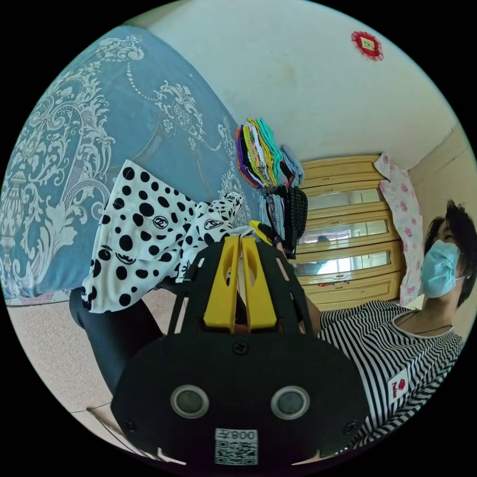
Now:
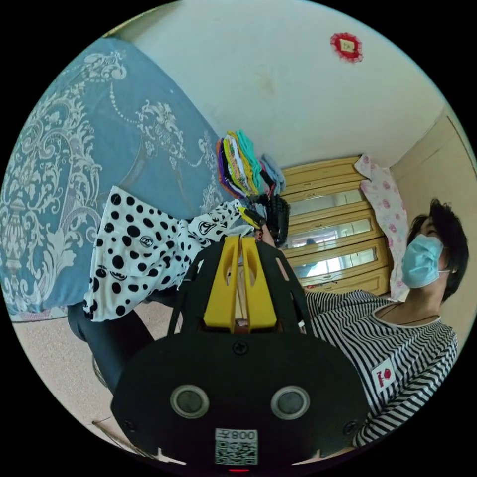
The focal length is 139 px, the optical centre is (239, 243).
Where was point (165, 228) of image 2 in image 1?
[182, 209]
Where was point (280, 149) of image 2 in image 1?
[299, 141]
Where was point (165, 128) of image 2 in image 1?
[184, 109]
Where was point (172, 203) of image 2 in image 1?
[190, 185]
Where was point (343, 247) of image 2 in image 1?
[356, 247]
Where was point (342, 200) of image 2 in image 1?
[358, 199]
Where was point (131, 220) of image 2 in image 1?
[144, 197]
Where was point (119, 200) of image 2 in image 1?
[132, 175]
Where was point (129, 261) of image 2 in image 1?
[139, 242]
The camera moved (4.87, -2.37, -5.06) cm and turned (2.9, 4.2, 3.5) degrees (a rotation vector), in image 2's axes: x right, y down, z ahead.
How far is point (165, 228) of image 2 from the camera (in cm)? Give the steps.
Match in image 1: (182, 209)
Lens distortion: too large to triangulate
Depth by eye ~ 52.0 cm
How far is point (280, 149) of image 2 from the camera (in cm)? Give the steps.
Match in image 1: (299, 141)
Lens distortion: too large to triangulate
Depth by eye ~ 181.1 cm
